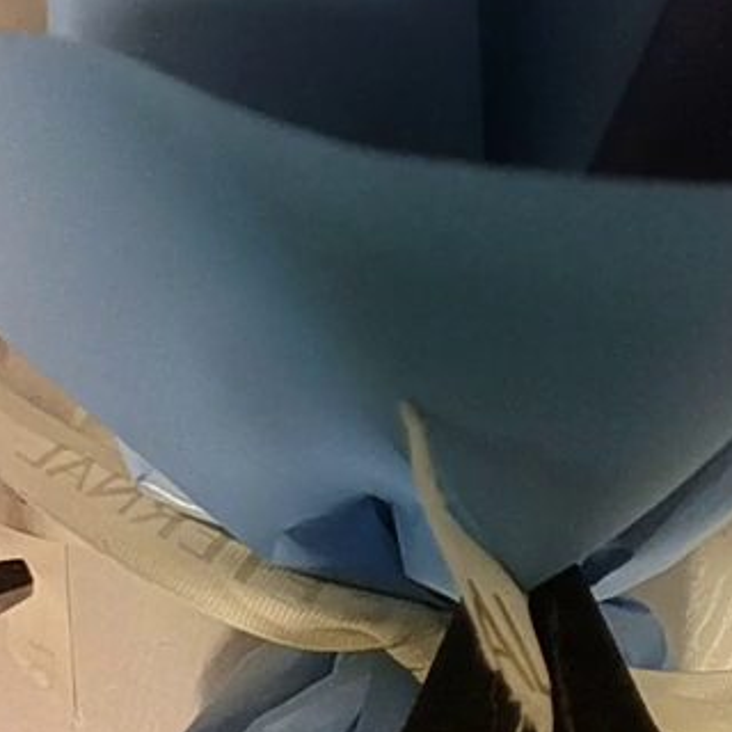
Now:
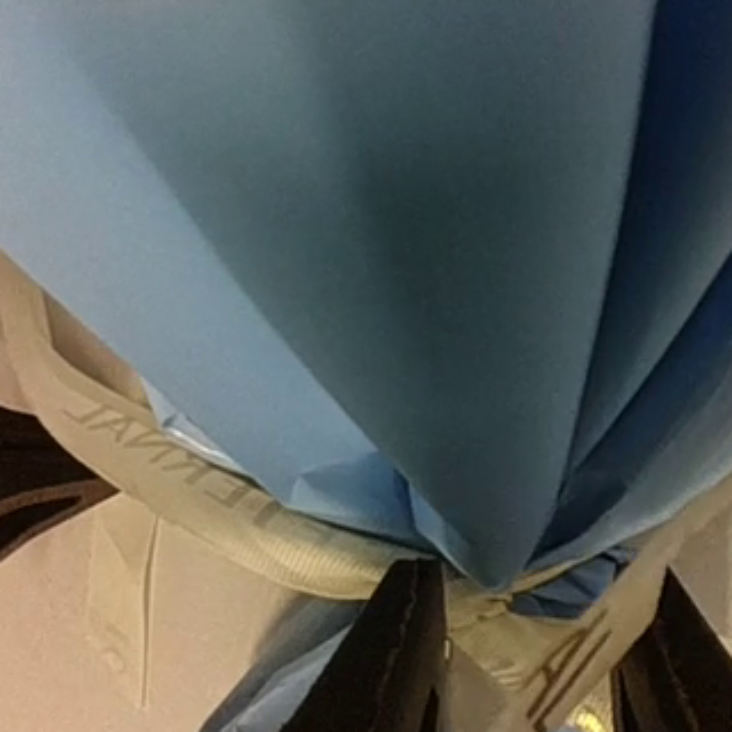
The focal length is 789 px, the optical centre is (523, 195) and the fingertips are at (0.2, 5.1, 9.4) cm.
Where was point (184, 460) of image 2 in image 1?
[153, 510]
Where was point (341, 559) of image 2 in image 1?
[330, 613]
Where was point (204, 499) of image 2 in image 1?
[180, 553]
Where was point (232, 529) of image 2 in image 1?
[209, 583]
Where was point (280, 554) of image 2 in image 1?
[264, 609]
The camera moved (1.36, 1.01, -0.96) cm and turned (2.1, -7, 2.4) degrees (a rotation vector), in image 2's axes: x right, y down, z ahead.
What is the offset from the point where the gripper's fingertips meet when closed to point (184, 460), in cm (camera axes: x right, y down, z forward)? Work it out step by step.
Same point in image 1: (153, 510)
Lens distortion: too large to triangulate
Depth by eye ≈ 12.1 cm
Right of the camera ≈ -5.8 cm
Down from the camera ≈ 4.5 cm
Offset = (right, down, depth) - fingertips = (-5.8, 4.5, 12.1) - (0.2, 5.1, 9.4) = (-6.0, -0.6, 2.7) cm
Between the fingers? no
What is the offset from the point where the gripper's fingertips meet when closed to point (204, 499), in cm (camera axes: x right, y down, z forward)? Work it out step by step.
Same point in image 1: (180, 553)
Lens distortion: too large to triangulate
Depth by eye ≈ 11.7 cm
Right of the camera ≈ -5.3 cm
Down from the camera ≈ 5.0 cm
Offset = (right, down, depth) - fingertips = (-5.3, 5.0, 11.7) - (0.2, 5.1, 9.4) = (-5.5, -0.1, 2.3) cm
Between the fingers? no
